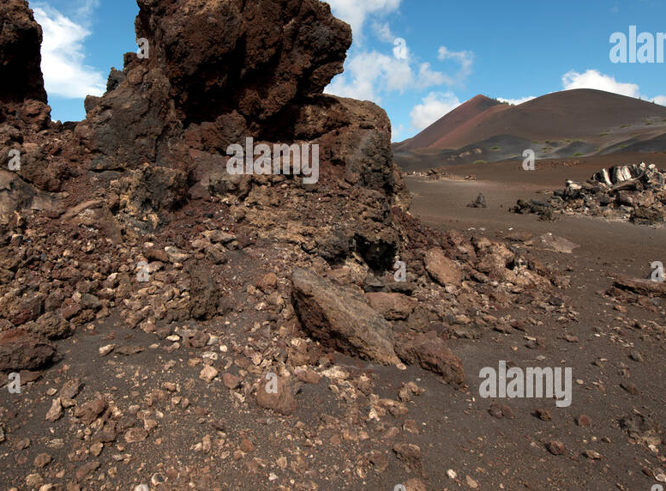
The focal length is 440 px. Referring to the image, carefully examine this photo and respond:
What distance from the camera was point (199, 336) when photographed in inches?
209

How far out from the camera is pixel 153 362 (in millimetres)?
4830

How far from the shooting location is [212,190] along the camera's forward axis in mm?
7918

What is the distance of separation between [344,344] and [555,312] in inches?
175

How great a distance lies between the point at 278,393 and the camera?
4626 mm

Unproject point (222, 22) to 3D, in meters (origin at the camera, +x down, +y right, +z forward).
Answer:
(-4.04, -2.02, 7.45)

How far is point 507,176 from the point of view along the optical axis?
36423 mm

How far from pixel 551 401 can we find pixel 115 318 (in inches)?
210

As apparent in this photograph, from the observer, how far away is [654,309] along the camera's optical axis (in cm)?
878

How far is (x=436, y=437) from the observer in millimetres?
4696

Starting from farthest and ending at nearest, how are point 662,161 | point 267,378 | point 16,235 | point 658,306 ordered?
point 662,161, point 658,306, point 16,235, point 267,378

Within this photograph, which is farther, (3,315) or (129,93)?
(129,93)

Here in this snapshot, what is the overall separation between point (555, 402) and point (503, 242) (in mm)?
8343

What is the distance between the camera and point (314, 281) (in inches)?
236

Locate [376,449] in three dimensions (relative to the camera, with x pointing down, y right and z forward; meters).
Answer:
(1.83, 0.35, 4.35)

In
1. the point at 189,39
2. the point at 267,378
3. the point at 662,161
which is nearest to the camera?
the point at 267,378

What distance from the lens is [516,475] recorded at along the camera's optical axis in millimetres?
4389

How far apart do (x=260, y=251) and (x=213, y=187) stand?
5.74 ft

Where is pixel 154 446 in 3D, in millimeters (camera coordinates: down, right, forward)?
(1731, -1577, 3869)

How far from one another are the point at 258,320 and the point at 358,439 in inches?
79.7

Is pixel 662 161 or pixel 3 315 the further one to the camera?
pixel 662 161

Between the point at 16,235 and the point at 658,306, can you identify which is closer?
the point at 16,235

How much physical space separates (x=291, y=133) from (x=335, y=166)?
1.21 m
